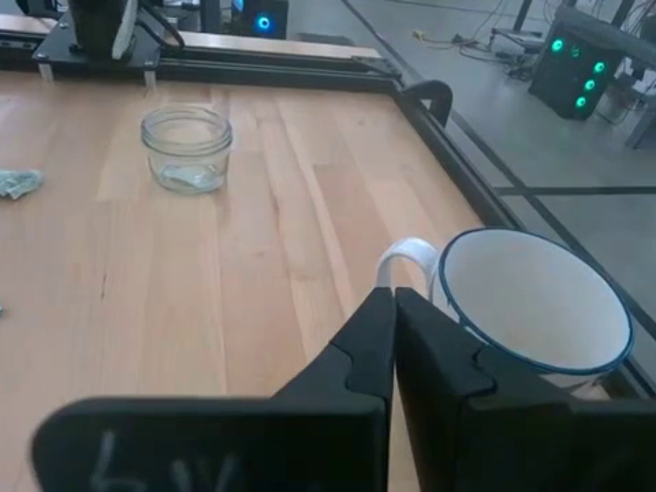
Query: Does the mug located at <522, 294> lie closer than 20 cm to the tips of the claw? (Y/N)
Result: Y
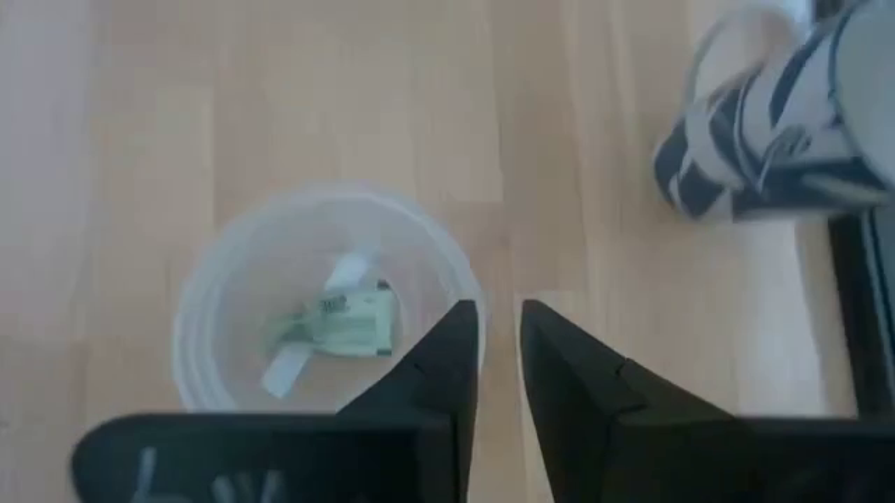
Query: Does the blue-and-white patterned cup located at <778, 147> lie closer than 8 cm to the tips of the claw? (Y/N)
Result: N
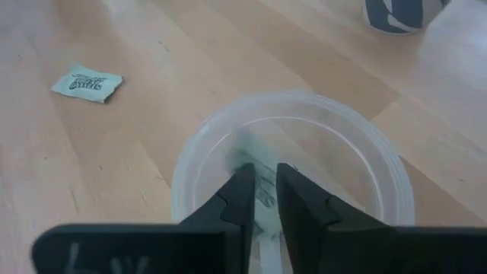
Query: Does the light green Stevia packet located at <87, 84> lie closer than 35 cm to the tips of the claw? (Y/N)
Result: Y
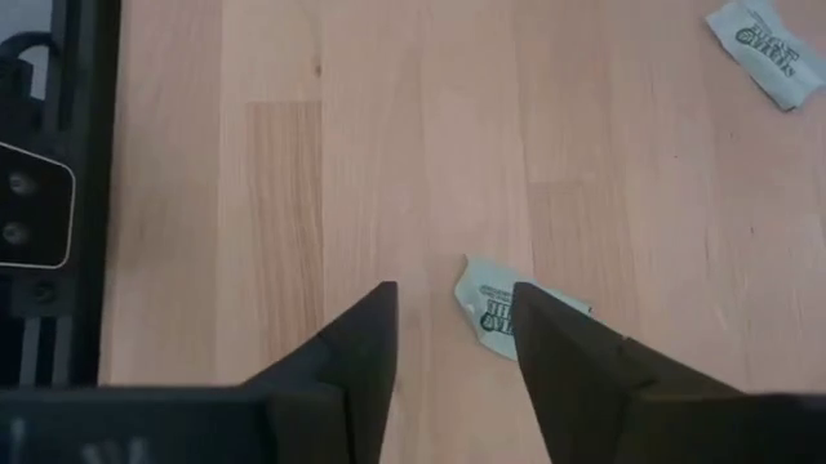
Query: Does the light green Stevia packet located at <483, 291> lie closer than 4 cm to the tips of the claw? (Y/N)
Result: N
